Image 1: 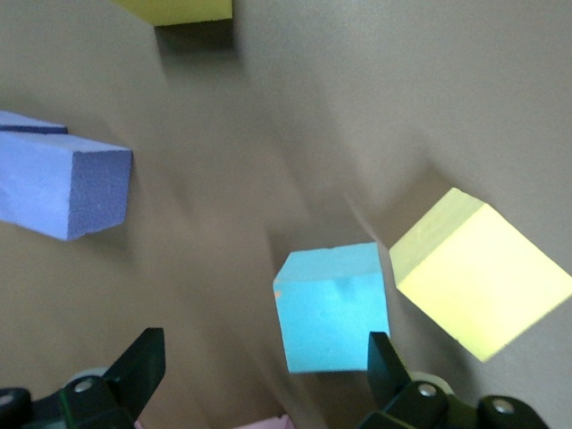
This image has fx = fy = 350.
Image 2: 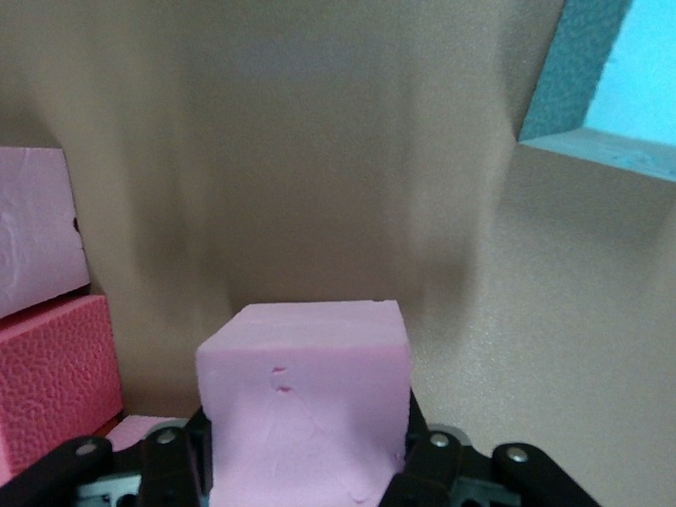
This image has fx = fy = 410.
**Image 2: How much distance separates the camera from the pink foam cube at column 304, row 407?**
about 4.7 in

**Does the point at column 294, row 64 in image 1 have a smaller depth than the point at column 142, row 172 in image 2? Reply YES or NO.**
NO

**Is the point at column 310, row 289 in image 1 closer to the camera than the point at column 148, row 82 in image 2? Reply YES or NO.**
NO

